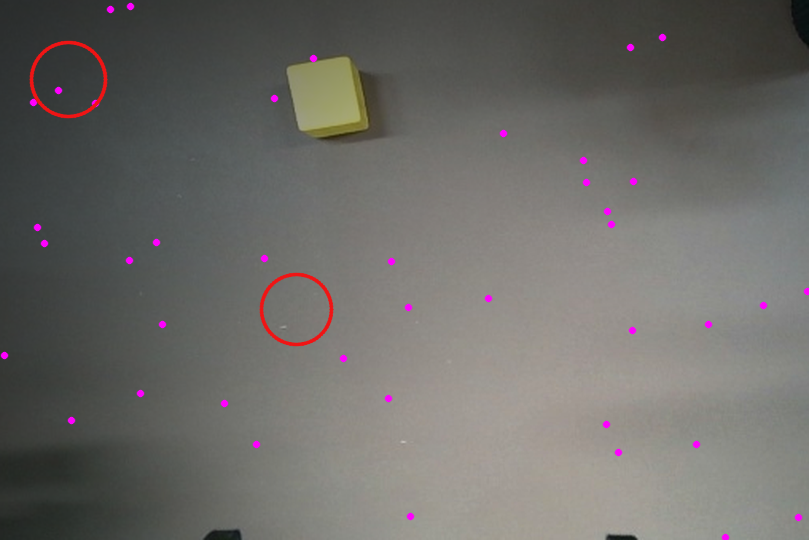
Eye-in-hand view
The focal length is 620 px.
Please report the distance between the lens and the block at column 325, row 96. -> Estimated at 47.2 cm.
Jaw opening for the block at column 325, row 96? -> Roughly 5.5 cm.
